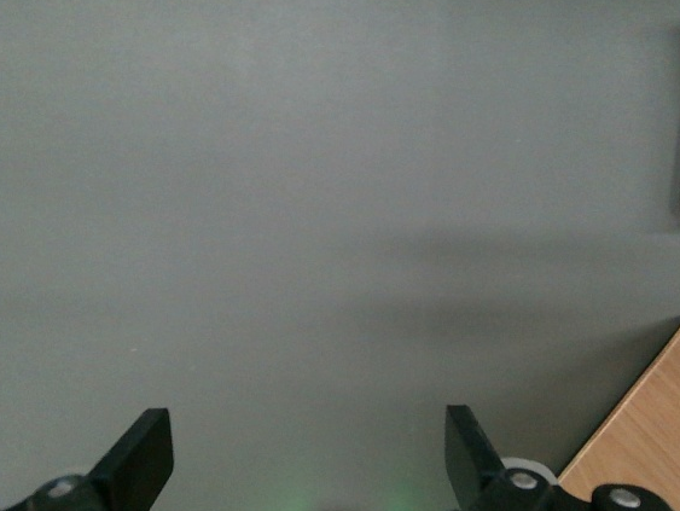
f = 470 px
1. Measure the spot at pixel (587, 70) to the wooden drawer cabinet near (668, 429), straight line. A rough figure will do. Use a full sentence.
The vector from the spot at pixel (587, 70) to the wooden drawer cabinet near (668, 429) has a length of 397 mm.
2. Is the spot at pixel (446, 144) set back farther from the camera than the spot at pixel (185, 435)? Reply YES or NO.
NO
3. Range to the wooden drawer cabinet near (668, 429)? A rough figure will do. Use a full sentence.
Along the camera's viewing axis, the wooden drawer cabinet near (668, 429) is 507 mm out.
